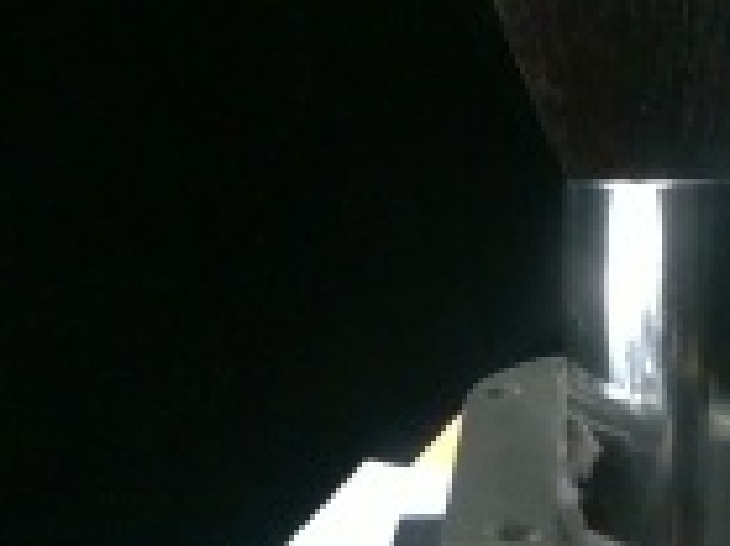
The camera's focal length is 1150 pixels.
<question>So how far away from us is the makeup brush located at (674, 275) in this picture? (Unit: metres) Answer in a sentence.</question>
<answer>The range from the camera to the makeup brush located at (674, 275) is 0.09 m.</answer>
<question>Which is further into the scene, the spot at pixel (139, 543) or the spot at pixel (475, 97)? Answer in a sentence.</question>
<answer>Between the spot at pixel (139, 543) and the spot at pixel (475, 97), the more distant from the lens is the spot at pixel (475, 97).</answer>
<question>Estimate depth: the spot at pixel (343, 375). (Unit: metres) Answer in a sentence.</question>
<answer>The distance between the lens and the spot at pixel (343, 375) is 1.36 m.</answer>
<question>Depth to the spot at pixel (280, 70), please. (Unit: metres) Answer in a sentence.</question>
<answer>The distance between the lens and the spot at pixel (280, 70) is 1.32 m.</answer>
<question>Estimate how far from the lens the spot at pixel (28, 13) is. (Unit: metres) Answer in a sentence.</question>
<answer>From the look of it, the spot at pixel (28, 13) is 1.18 m from the camera.</answer>
